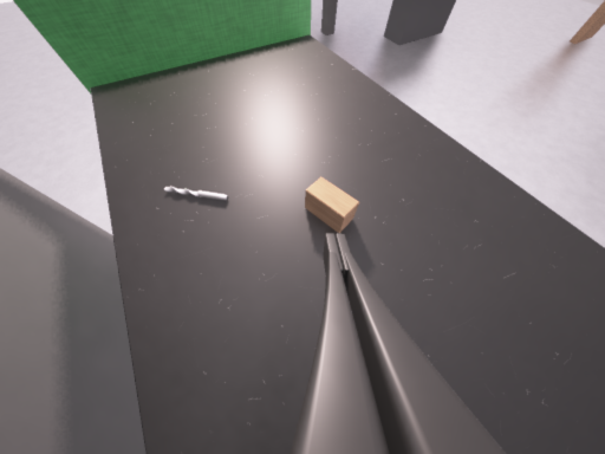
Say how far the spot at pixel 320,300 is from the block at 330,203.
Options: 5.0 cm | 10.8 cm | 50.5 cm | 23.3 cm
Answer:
10.8 cm
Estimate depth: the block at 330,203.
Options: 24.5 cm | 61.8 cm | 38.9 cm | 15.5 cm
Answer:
24.5 cm
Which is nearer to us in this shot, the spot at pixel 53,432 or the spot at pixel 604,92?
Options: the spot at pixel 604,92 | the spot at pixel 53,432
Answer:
the spot at pixel 53,432
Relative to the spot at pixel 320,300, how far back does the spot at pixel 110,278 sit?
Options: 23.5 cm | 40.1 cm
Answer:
40.1 cm
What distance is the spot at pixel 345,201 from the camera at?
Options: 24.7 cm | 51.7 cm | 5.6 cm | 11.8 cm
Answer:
24.7 cm
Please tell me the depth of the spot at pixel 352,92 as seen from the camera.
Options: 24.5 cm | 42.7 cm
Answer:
42.7 cm
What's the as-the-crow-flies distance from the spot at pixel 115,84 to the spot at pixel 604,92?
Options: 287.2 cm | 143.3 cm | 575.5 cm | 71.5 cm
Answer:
287.2 cm
